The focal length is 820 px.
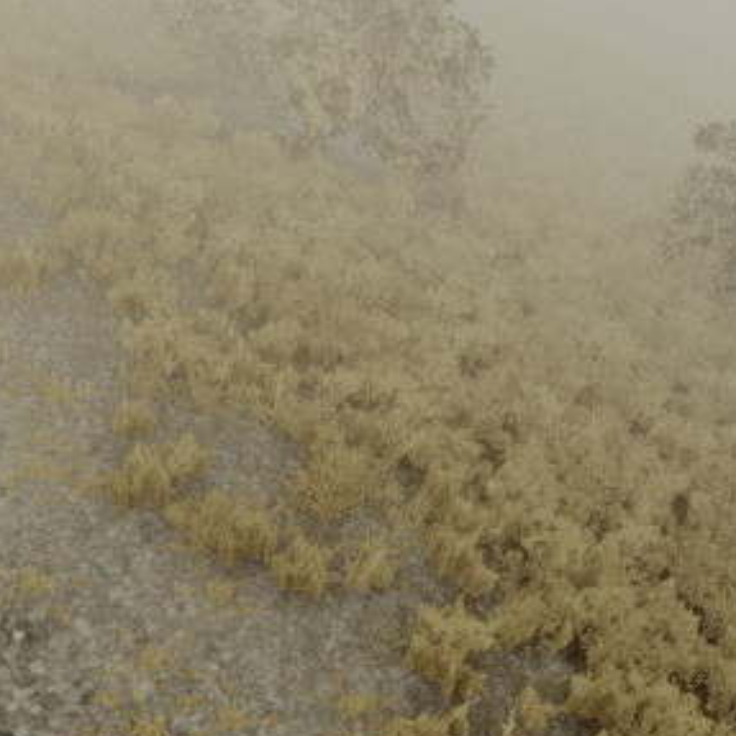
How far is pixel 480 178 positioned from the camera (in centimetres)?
1369

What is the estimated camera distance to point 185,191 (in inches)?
397

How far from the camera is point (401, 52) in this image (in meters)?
13.0

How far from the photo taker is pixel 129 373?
24.8 ft

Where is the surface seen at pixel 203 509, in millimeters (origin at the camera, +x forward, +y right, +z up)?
(5854, -1076, -960)

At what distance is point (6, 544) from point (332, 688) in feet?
7.61

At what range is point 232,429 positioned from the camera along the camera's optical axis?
23.9ft

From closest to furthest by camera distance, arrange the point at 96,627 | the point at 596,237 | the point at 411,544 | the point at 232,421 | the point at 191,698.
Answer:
1. the point at 191,698
2. the point at 96,627
3. the point at 411,544
4. the point at 232,421
5. the point at 596,237

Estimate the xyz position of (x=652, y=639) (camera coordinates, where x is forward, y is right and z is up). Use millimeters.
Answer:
(6572, 2391, -2255)

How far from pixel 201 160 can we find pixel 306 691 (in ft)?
25.6

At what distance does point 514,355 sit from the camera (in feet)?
32.5

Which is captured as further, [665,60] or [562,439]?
[665,60]

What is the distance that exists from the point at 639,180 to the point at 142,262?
1263cm

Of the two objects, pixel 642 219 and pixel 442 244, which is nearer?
pixel 442 244

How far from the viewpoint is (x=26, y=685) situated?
4967 millimetres

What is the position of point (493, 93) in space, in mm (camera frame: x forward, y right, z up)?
(20322, 3262, 6924)

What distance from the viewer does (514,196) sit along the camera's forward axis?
47.5ft

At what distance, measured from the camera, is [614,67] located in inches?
1104

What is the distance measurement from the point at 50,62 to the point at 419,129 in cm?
613

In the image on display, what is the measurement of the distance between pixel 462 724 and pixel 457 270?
6716 mm

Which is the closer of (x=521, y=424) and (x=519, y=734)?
(x=519, y=734)

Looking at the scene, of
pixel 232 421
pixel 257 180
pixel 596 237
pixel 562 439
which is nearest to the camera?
pixel 232 421

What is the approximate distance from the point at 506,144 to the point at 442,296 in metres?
7.61
